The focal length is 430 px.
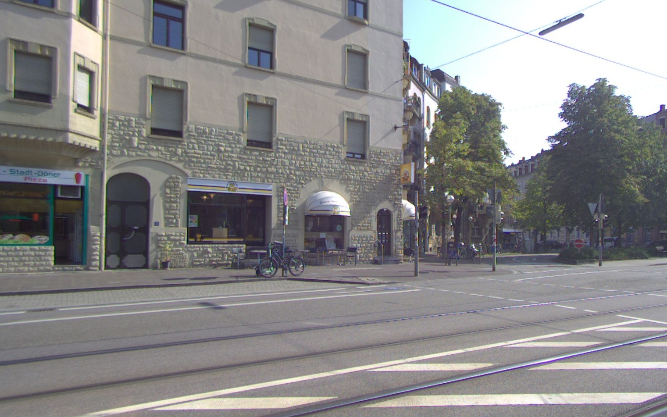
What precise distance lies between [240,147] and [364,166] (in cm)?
638

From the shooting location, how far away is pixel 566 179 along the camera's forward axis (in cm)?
3253

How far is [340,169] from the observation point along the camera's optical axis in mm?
21628

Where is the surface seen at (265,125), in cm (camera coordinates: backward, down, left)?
(-2019, -362, 304)

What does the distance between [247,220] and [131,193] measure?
8000mm

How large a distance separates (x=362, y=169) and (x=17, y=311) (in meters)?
15.6

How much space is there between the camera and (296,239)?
20.3m

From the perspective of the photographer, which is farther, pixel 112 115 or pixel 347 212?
pixel 347 212

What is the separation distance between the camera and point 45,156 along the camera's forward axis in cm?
1599

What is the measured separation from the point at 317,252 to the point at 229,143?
20.2 feet

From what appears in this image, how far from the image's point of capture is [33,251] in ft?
51.8

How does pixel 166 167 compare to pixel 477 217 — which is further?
pixel 477 217

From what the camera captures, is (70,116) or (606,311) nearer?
(606,311)

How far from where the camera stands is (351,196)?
71.6 ft

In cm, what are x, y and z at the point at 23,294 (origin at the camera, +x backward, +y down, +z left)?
(-1171, 212, 791)

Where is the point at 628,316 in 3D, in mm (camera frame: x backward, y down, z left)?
(-7207, 1841, -5234)

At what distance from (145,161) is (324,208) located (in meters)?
7.48

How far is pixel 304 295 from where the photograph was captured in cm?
1103

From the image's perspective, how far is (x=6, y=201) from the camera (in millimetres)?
18593

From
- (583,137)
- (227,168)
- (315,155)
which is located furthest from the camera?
(583,137)

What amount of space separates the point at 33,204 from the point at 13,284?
26.1 ft

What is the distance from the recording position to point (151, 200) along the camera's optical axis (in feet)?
58.0

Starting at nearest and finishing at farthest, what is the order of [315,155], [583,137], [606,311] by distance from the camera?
[606,311], [315,155], [583,137]
